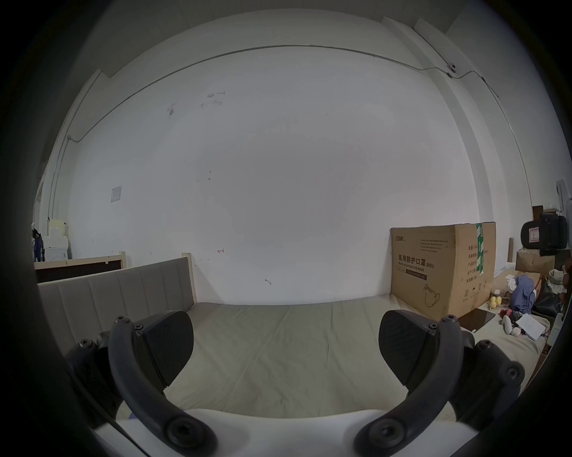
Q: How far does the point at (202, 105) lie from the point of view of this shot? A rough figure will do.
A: Approx. 119 cm
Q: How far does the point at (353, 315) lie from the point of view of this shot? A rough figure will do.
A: Approx. 84 cm
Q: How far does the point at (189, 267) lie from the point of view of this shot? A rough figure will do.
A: Approx. 112 cm
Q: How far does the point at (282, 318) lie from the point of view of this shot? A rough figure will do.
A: Approx. 89 cm
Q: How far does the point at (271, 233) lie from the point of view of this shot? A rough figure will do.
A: Approx. 114 cm
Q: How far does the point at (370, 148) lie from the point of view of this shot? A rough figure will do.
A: Approx. 113 cm
